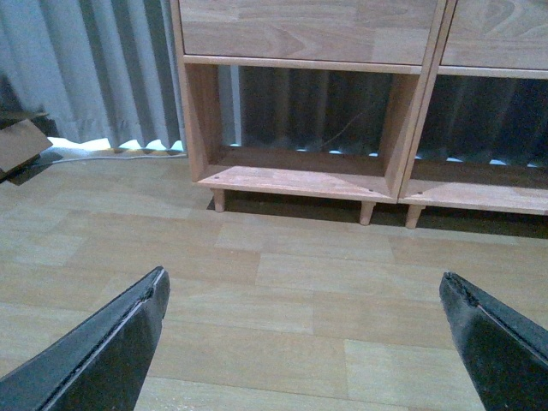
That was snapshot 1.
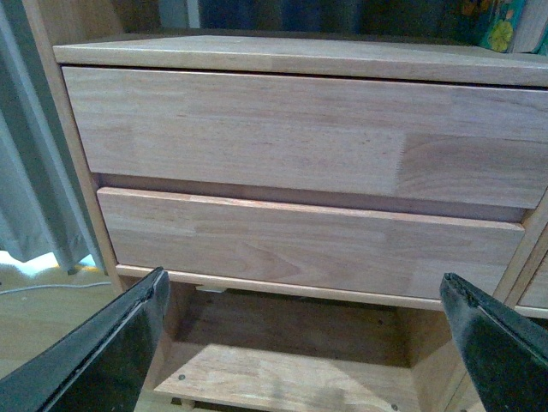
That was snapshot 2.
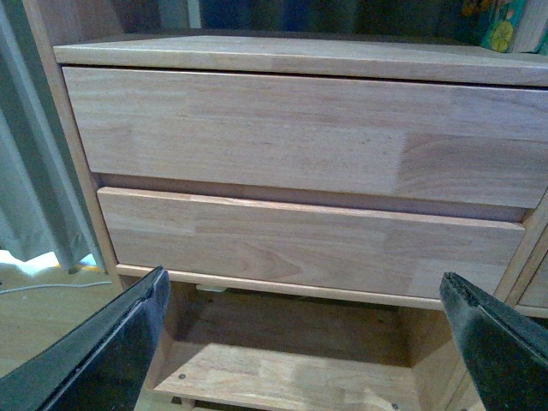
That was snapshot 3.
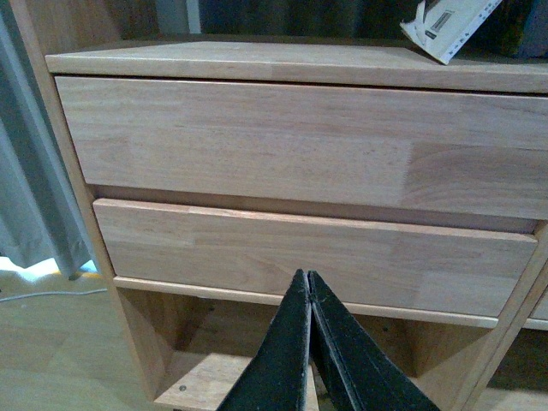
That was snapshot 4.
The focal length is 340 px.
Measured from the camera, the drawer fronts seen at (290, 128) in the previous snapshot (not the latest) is 36.7 cm away.
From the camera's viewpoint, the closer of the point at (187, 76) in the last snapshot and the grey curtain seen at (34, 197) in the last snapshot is the point at (187, 76) in the last snapshot.
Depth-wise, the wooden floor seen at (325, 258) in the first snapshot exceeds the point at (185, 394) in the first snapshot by 29.8 cm.
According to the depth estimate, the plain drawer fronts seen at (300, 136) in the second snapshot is 37.0 cm from the camera.
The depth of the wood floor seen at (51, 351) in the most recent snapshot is 91.0 cm.
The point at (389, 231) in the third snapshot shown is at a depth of 42.0 cm.
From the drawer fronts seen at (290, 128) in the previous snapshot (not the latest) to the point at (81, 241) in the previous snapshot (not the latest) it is 110.3 cm.
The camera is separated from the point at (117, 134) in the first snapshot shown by 125.0 cm.
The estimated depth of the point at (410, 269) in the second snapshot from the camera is 44.7 cm.
